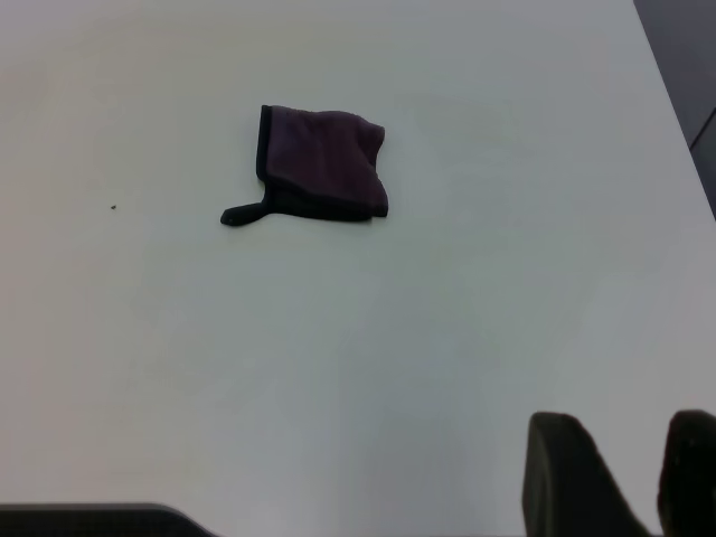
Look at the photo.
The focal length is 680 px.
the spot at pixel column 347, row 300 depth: 544 millimetres
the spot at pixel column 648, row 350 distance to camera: 532 millimetres
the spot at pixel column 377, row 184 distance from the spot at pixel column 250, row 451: 253 millimetres
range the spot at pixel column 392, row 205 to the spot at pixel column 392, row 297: 94 millimetres
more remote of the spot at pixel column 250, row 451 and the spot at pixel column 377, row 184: the spot at pixel column 377, row 184
